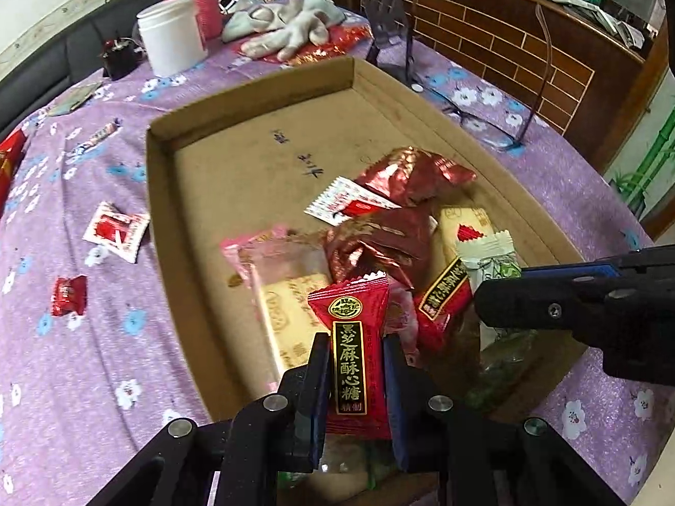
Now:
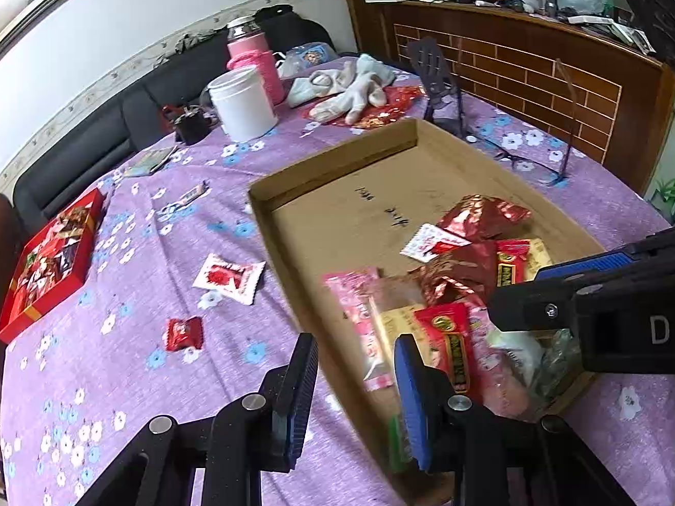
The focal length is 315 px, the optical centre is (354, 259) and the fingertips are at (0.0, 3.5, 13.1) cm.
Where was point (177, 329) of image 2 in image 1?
[61, 290]
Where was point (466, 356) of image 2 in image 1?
[375, 346]
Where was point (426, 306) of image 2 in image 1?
[333, 278]
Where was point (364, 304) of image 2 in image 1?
[245, 272]
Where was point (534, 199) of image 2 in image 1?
[484, 162]
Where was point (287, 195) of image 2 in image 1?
[193, 135]
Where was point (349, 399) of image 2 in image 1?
[223, 383]
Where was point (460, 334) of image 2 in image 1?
[371, 317]
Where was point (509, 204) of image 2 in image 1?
[450, 162]
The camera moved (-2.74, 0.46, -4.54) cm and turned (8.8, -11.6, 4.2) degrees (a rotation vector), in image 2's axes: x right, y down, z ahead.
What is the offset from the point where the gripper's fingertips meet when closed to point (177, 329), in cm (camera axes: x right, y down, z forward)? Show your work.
Match in image 1: (61, 290)
Lens distortion: too large to triangulate
Estimated depth ~ 24.0 cm
Right of the camera ~ -15.6 cm
Down from the camera ~ 6.1 cm
Offset = (right, down, depth) - fingertips = (-15.6, 6.1, 24.0) - (0.0, 3.5, 13.1) = (-15.6, 2.6, 10.9) cm
Between the fingers? no
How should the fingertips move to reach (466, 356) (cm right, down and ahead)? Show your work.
Match in image 1: (375, 346)
Lens distortion: too large to triangulate
Estimated depth ~ 16.4 cm
Right of the camera ~ 6.3 cm
Down from the camera ~ 5.4 cm
Offset = (right, down, depth) - fingertips = (6.3, 5.4, 16.4) - (0.0, 3.5, 13.1) = (6.3, 1.9, 3.3) cm
Between the fingers? no
